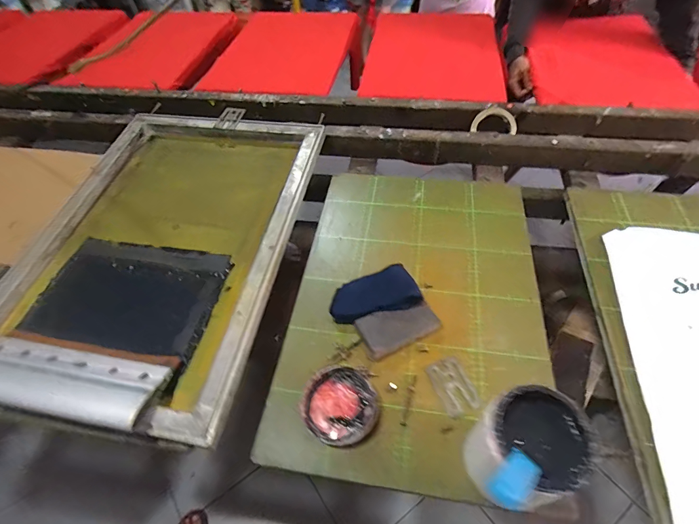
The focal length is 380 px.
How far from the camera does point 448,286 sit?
0.655 meters

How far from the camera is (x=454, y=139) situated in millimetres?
841

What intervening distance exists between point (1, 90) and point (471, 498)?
58.05 inches

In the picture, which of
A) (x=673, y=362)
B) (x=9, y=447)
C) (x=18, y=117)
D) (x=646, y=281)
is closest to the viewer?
(x=673, y=362)

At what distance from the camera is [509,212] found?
74.5 centimetres

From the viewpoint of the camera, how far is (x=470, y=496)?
46.2 centimetres

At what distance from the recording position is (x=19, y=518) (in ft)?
4.066

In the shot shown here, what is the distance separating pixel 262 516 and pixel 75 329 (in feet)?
3.124

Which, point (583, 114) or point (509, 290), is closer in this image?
point (509, 290)

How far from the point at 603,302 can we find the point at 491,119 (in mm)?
502

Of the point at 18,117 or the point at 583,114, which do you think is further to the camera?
the point at 18,117

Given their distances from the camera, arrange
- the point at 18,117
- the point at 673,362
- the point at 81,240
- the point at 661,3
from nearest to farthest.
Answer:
the point at 673,362 → the point at 81,240 → the point at 18,117 → the point at 661,3

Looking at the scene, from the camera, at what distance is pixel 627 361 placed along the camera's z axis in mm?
555

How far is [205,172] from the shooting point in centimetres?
81.4

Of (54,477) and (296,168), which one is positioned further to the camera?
(54,477)

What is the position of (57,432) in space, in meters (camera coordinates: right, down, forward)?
(-1.024, 0.598, 1.315)

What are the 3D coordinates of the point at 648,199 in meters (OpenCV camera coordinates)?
(0.582, -0.121, 0.749)

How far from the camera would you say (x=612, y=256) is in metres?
0.663

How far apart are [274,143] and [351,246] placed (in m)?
0.318

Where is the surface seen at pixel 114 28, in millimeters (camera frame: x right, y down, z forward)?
(-881, -874, 1413)

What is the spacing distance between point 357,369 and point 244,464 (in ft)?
3.154

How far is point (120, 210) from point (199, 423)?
0.477 metres

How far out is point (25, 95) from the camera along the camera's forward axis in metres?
1.035
